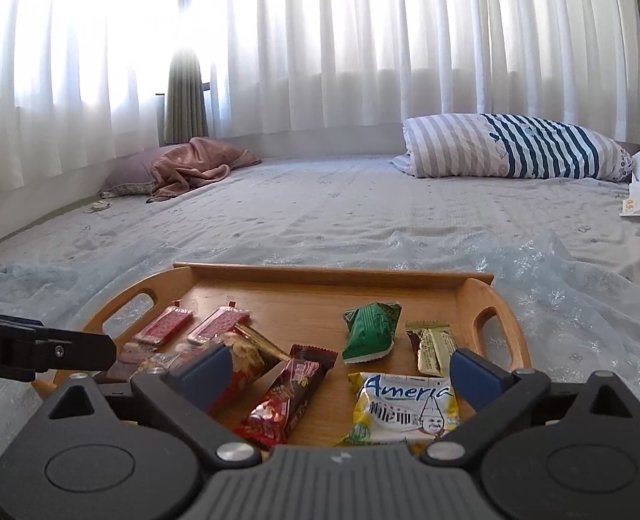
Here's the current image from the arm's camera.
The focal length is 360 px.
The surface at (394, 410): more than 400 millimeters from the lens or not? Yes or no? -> No
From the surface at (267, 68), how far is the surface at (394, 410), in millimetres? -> 1725 millimeters
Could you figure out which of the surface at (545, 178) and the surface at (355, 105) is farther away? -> The surface at (355, 105)
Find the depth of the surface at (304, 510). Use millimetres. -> 43 millimeters
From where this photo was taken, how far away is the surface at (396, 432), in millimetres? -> 175 millimeters
